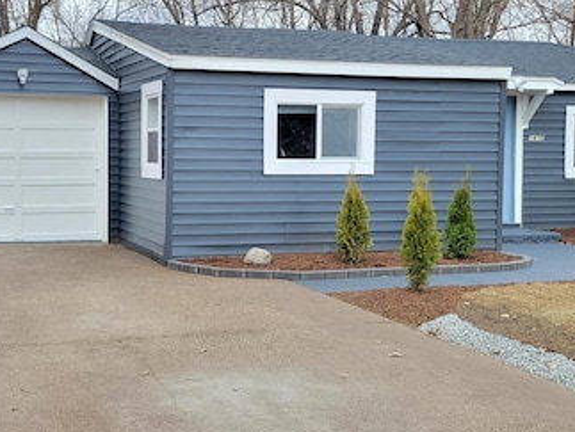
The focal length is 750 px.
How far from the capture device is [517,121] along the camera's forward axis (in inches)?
483

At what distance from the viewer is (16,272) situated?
25.0ft

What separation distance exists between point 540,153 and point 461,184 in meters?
3.67

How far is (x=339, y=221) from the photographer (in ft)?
27.9

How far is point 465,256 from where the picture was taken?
915cm

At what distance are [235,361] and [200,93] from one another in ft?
14.1

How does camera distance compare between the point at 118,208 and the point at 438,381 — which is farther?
the point at 118,208

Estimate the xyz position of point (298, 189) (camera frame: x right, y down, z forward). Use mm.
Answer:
(109, -322, 8974)

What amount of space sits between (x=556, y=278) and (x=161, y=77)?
4777 millimetres

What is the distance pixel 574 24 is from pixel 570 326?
857 inches

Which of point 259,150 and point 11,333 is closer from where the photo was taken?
point 11,333

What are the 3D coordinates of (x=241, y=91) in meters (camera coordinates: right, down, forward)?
(-0.54, -1.43, 8.53)

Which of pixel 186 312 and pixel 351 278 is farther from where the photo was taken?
pixel 351 278

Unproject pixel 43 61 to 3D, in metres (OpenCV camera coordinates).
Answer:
(-3.20, -2.04, 9.47)

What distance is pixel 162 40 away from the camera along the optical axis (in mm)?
8918

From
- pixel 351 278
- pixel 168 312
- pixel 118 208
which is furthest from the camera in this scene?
pixel 118 208

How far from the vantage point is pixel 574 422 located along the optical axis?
4040 mm

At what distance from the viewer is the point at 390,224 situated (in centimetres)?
951

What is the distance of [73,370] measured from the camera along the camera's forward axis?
4403 millimetres

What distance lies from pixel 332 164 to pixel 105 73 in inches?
131

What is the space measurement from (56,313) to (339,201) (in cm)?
427

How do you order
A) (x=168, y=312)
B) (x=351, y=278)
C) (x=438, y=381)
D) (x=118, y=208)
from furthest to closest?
1. (x=118, y=208)
2. (x=351, y=278)
3. (x=168, y=312)
4. (x=438, y=381)

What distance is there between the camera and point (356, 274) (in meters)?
8.14
